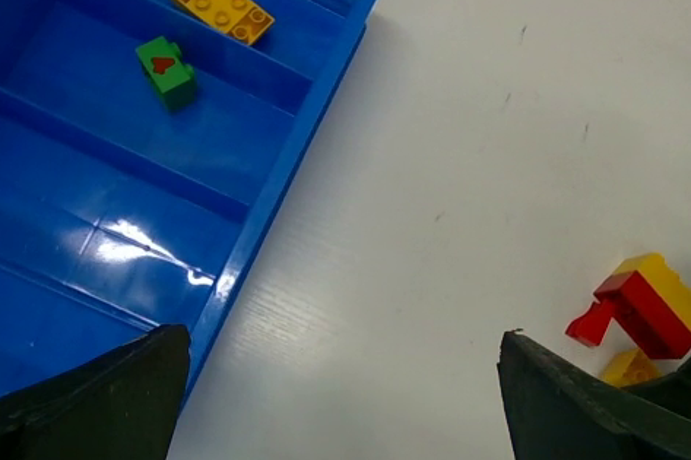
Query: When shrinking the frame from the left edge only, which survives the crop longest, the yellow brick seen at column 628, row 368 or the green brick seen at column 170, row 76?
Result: the yellow brick
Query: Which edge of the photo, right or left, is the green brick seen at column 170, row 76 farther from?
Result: right
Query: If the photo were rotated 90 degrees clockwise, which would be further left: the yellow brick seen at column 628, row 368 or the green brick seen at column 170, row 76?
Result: the yellow brick
